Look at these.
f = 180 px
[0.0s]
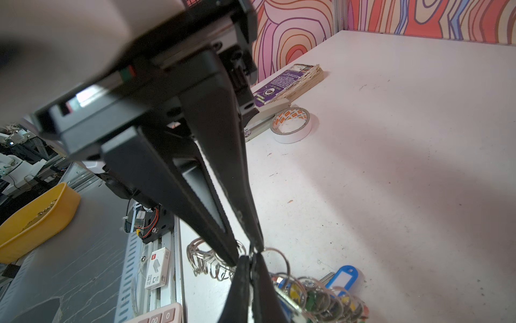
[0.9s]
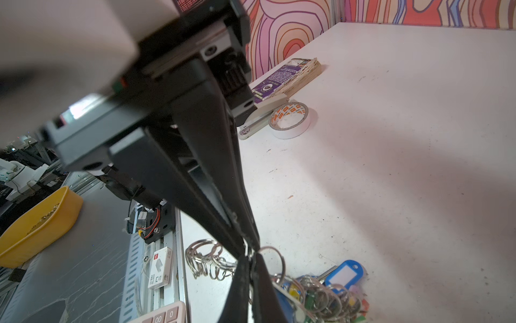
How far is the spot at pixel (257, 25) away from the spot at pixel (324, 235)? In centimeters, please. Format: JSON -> {"estimate_cm": 62.4}
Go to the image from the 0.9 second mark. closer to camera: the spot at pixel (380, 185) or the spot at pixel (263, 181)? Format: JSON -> {"estimate": "spot at pixel (380, 185)"}
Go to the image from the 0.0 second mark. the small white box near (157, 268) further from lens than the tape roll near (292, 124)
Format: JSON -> {"estimate": false}
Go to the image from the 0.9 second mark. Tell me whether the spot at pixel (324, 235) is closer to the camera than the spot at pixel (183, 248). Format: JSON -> {"estimate": true}
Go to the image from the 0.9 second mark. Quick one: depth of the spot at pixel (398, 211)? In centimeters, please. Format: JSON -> {"estimate_cm": 23.1}
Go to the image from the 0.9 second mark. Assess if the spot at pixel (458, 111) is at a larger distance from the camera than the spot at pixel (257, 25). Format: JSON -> {"estimate": false}
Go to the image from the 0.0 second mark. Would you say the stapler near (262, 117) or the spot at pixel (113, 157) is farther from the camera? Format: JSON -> {"estimate": "stapler near (262, 117)"}
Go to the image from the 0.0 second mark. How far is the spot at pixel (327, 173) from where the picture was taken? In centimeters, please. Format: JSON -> {"estimate_cm": 31.4}
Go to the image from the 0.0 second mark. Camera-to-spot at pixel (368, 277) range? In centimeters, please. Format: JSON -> {"estimate_cm": 21.0}
